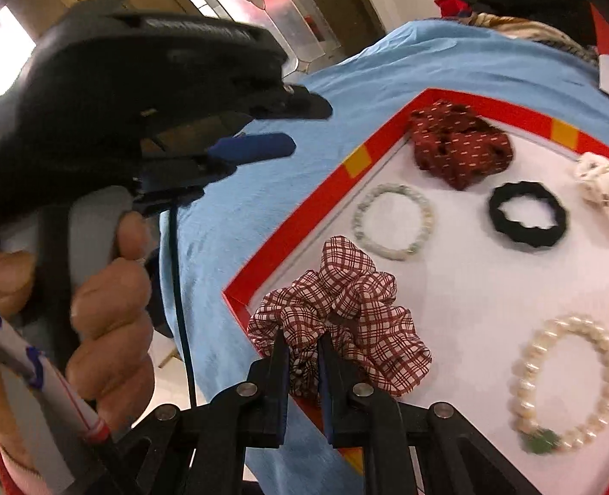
At what distance from the camera does the dark red scrunchie at [458, 143] appear? Don't guess: give "can't see it" if it isn't shown. -> 13.8 centimetres
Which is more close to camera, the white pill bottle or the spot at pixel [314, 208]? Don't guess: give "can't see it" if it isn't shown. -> can't see it
Which is nearest the camera out of the spot at pixel [348, 488] and the red-rimmed white tray at [304, 214]? Don't guess: give "can't see it" if it isn't shown. -> The spot at pixel [348, 488]
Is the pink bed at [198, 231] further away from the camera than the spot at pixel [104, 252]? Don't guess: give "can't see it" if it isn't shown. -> can't see it
